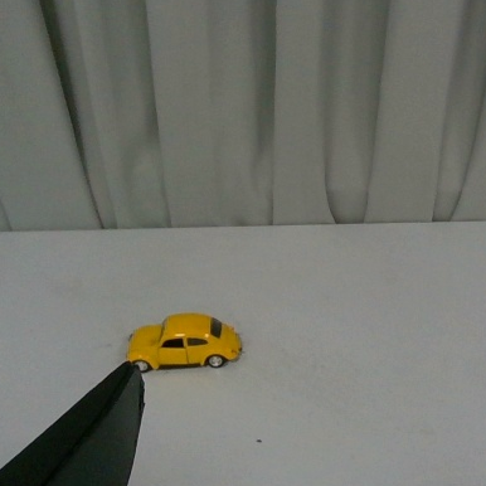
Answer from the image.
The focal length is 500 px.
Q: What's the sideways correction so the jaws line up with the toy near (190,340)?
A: Left by 8.9 cm
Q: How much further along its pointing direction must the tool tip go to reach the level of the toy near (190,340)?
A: 26.5 cm
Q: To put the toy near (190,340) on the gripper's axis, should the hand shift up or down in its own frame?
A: Down
